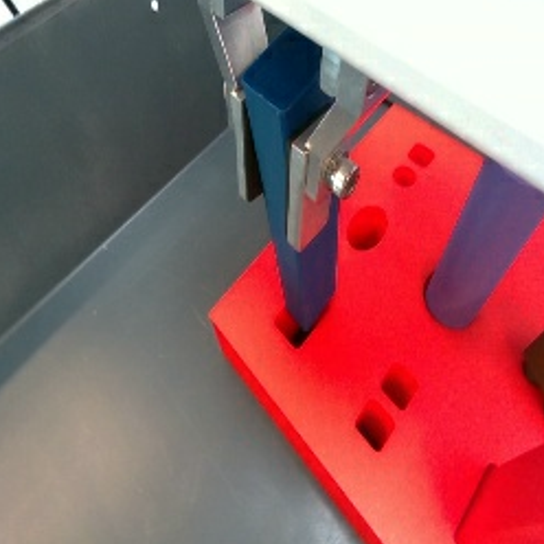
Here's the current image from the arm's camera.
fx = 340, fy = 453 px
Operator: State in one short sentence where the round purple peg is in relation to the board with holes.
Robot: The round purple peg is standing in a hole in the red board.
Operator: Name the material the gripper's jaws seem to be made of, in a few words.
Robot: Silver-coloured metal
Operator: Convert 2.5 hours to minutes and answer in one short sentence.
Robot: 2.5 hours is 150 minutes.
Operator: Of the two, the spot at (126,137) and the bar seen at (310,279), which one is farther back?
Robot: The spot at (126,137).
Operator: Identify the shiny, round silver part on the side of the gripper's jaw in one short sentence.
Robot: It is the head of a metal screw or bolt.
